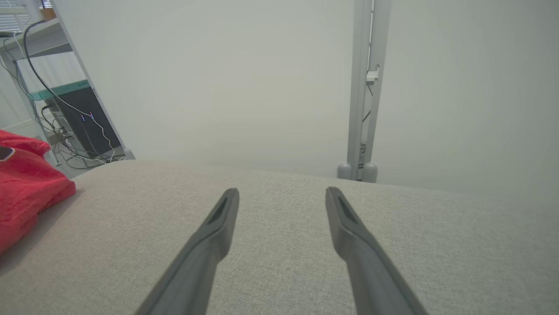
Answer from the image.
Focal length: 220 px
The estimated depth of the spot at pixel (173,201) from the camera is 14 inches.
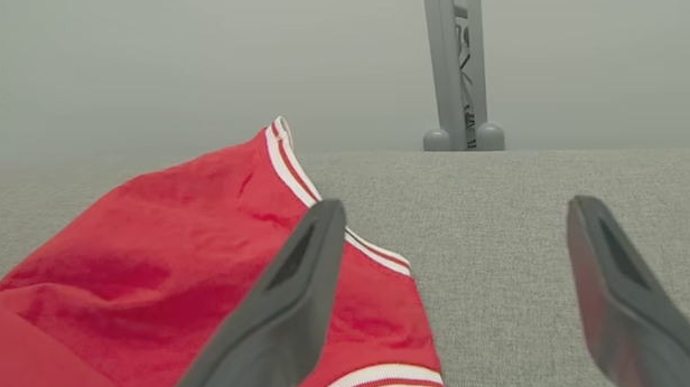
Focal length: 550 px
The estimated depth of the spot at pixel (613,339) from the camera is 3 inches.
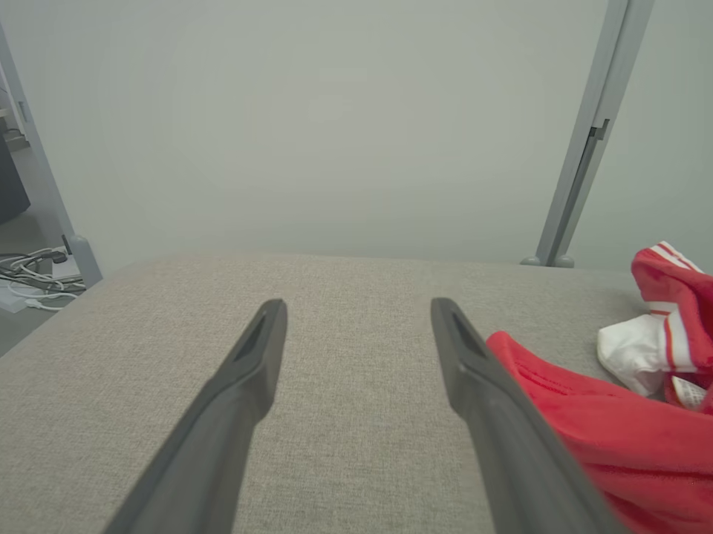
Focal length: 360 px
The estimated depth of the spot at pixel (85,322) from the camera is 13 inches.
